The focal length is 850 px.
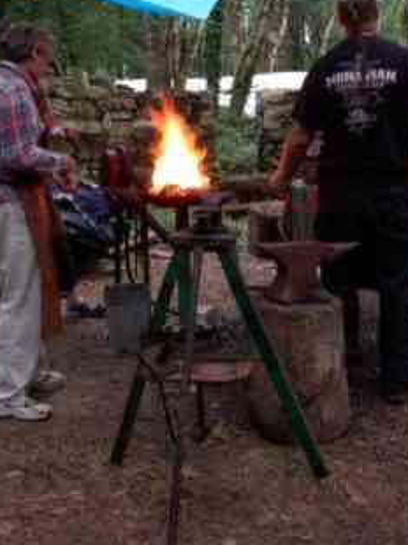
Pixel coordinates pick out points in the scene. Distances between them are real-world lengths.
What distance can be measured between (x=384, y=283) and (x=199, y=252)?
1.15 m

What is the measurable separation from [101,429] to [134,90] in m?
6.44

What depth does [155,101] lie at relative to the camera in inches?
383

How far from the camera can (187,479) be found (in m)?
3.47

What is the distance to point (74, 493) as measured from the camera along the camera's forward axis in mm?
3388

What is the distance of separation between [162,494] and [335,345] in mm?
938

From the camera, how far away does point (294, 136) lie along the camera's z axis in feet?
13.2

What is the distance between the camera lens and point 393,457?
12.0 feet

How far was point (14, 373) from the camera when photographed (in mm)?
4001

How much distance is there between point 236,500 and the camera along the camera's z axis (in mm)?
3314

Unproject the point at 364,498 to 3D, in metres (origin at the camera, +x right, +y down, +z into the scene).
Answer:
(0.62, 0.86, 3.34)

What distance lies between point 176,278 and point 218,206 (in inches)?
13.2

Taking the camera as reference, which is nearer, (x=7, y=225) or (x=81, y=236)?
(x=7, y=225)

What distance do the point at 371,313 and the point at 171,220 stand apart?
10.6 feet

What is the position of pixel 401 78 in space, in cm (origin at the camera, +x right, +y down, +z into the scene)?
(89, -87, 372)

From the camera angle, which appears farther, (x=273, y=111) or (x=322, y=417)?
(x=273, y=111)

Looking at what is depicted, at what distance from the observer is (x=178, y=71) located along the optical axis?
1388 cm

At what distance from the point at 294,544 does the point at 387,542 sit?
0.33 meters

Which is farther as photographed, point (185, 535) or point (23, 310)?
point (23, 310)

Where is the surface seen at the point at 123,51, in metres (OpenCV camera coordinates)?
(-1.39, -3.82, 14.64)

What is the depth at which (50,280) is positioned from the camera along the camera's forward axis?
155 inches

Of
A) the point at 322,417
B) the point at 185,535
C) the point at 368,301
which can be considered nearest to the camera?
the point at 185,535

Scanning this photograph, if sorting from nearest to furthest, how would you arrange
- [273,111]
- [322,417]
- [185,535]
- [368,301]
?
[185,535], [322,417], [368,301], [273,111]
